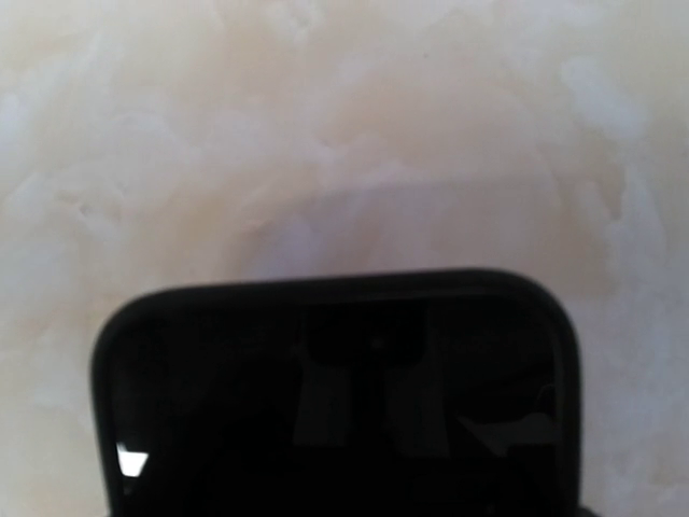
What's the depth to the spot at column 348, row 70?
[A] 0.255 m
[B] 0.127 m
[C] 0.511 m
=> B
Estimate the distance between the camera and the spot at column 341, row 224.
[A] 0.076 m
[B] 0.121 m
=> B
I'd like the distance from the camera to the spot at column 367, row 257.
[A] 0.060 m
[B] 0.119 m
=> B
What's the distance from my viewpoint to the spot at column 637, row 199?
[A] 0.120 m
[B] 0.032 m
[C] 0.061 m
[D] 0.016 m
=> A
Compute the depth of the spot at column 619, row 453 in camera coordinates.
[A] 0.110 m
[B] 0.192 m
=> A
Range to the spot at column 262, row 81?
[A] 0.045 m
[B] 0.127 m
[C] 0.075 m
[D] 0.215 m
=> B
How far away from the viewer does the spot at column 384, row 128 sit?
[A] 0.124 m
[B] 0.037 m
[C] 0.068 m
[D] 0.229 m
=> A
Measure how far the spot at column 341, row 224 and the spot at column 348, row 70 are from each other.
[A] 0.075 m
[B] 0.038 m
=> B
